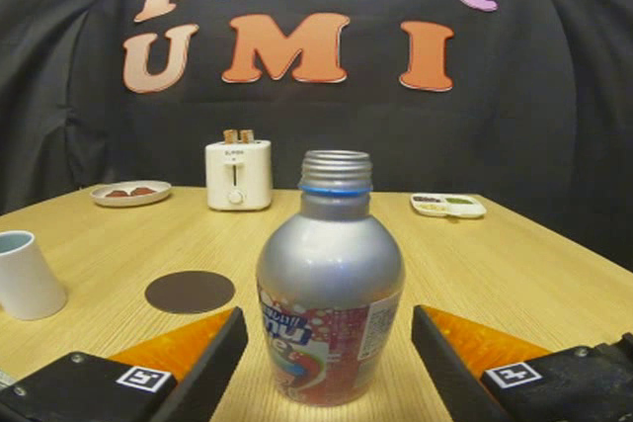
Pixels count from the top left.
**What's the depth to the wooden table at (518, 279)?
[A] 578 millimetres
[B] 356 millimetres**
B

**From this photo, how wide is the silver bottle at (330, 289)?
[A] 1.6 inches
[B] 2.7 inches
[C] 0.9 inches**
B

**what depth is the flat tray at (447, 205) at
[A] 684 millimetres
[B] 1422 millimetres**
A

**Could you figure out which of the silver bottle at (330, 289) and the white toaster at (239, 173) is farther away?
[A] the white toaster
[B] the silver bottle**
A

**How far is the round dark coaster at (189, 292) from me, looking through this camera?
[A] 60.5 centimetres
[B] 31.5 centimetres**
B

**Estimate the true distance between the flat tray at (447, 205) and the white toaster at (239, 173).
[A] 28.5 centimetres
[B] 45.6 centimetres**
B

